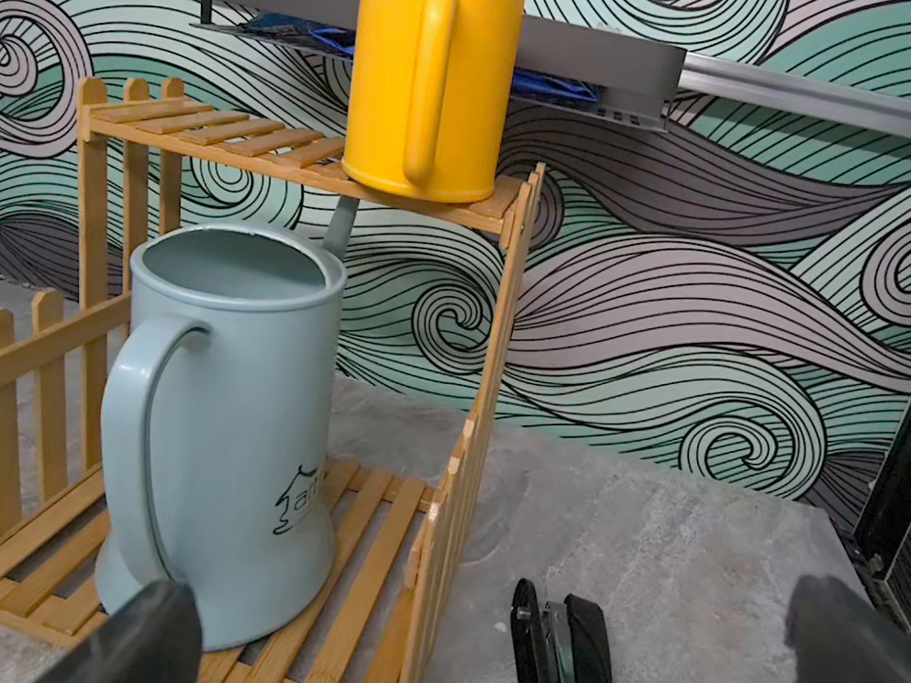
Prompt: End effector frame, image vertical: up or down toward the yellow can located at (x=438, y=29)?
(A) down
(B) up
Response: B

Prompt: Check the distance from my fingertips to the wooden rack located at (x=21, y=579).
(A) 21.1cm
(B) 10.2cm
(C) 43.2cm
(D) 88.8cm
Response: C

Prompt: Work out how far the yellow can located at (x=438, y=29) is from the camera's viewpoint.
(A) 9.3cm
(B) 16.7cm
(C) 30.0cm
(D) 5.2cm
Response: C

